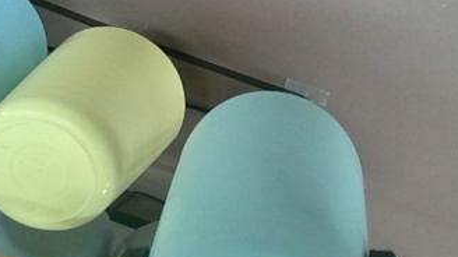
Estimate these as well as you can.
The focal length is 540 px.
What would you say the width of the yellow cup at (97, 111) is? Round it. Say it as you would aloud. Six centimetres.
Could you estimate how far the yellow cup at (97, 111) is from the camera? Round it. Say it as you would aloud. Twenty centimetres.
